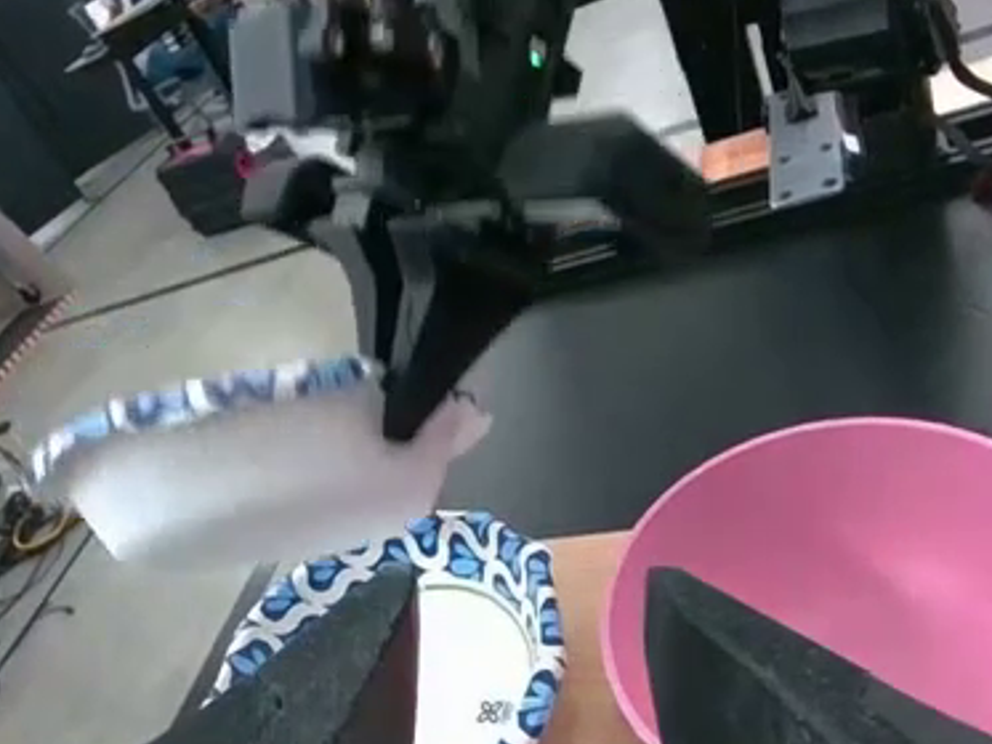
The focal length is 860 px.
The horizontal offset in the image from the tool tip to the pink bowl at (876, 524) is 14.5 cm right.
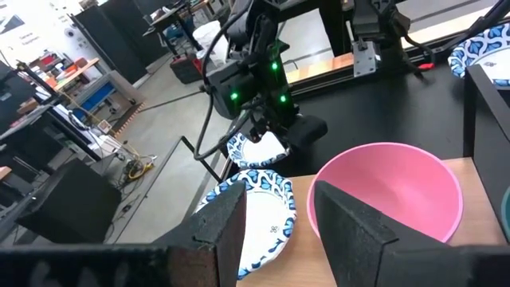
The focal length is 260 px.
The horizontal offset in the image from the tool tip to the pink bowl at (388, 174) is 15.4 cm right.
